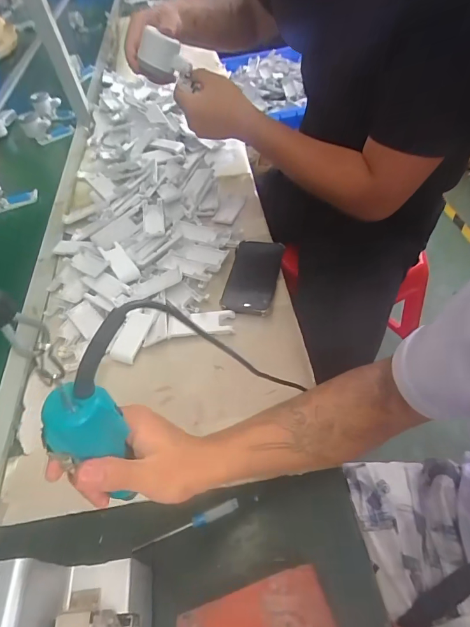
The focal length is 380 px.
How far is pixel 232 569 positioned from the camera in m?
0.375

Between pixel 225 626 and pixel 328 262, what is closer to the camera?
pixel 225 626

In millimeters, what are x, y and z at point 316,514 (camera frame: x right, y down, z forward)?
(87, 216, 404)

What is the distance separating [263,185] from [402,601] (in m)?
0.992

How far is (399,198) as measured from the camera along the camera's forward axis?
579 millimetres

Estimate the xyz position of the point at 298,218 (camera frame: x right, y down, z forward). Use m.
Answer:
(0.202, -0.301, 1.198)

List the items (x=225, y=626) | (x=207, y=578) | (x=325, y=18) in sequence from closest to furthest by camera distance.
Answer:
(x=225, y=626) → (x=207, y=578) → (x=325, y=18)

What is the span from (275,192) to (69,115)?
0.691 meters

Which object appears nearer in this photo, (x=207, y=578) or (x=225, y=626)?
(x=225, y=626)

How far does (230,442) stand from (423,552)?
0.344 metres

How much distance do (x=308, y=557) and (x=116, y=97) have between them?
1248mm

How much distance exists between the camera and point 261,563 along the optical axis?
0.377m

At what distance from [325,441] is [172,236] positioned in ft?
1.477

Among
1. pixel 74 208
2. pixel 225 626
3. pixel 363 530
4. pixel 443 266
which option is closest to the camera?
pixel 225 626

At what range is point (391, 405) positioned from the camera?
16.27 inches

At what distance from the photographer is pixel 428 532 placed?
503 millimetres

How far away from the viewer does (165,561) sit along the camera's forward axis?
38.3cm

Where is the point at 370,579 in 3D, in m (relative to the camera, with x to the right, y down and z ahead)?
(0.129, 0.254, 0.359)

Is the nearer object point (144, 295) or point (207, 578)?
point (207, 578)

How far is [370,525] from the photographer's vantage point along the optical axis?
0.514m

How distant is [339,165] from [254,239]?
0.627 feet

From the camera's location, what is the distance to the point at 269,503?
41.6 centimetres

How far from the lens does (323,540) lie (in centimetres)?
38.6
